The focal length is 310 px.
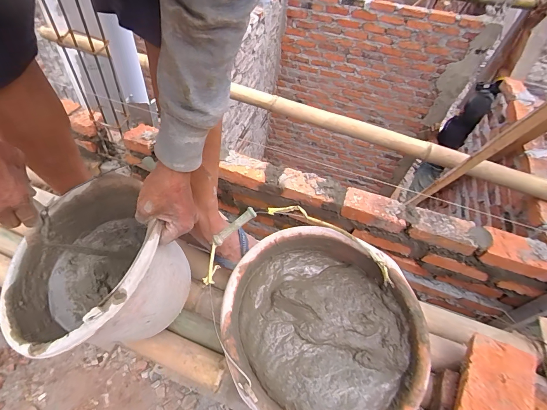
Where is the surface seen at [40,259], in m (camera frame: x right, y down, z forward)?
(-0.409, 0.096, 0.499)

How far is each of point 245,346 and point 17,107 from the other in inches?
18.70

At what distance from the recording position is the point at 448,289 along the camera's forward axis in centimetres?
94.1

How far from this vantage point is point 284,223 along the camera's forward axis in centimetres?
93.1

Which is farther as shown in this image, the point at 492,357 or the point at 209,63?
the point at 492,357

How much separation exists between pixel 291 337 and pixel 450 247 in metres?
0.546

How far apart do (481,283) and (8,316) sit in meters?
1.042

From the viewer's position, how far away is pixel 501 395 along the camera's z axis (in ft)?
1.617

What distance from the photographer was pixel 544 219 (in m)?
1.146

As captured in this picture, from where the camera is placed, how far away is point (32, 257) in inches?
19.37

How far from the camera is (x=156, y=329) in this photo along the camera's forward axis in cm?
51.3

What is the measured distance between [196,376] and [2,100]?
537 millimetres

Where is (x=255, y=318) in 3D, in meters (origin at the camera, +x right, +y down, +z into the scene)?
(-0.030, 0.171, 0.464)

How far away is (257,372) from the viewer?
17.20 inches

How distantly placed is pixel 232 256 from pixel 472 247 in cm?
58.6

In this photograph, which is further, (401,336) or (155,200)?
(401,336)

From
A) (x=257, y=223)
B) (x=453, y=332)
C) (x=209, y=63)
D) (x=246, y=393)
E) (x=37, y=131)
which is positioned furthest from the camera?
(x=257, y=223)

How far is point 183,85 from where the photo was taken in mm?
330

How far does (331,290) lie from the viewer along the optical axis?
1.585 feet

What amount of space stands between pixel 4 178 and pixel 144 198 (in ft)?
0.502

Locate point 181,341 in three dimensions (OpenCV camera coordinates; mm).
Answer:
(-180, 264, 582)

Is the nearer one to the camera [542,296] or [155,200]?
[155,200]

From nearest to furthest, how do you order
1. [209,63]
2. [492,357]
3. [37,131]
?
[209,63]
[37,131]
[492,357]
